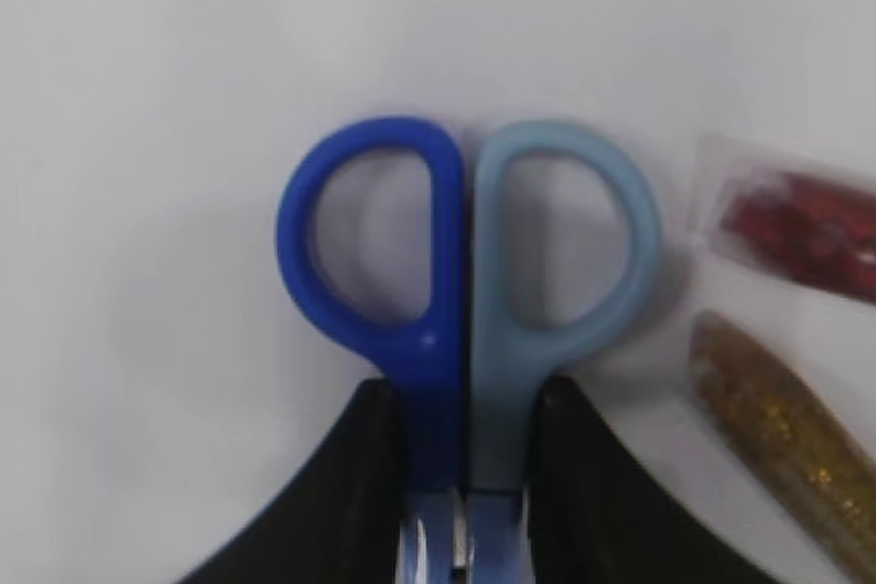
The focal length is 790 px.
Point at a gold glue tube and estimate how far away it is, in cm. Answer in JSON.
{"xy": [765, 412], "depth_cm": 10.8}
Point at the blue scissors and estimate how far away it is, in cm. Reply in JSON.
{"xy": [468, 370], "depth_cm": 11.5}
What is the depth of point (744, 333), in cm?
11.6
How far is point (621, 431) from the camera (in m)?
0.12
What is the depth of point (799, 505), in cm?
11.2
